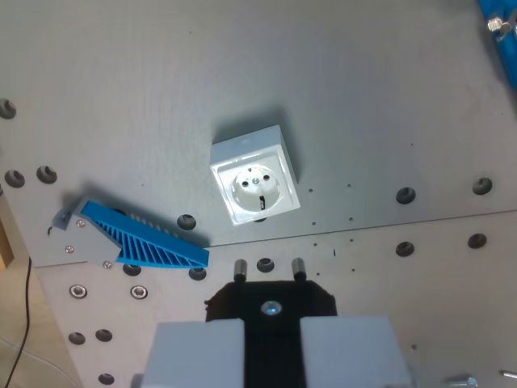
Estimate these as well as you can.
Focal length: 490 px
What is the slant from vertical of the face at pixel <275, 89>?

90°

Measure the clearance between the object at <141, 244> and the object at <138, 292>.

5.9 cm

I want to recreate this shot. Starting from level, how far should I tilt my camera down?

62°

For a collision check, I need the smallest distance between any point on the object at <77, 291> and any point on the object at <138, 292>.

4.7 cm

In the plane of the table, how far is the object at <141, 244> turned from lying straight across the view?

28°

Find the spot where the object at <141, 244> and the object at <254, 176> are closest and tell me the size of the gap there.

6.3 cm

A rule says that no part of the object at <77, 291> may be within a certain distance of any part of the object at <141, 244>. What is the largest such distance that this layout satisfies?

8.4 cm

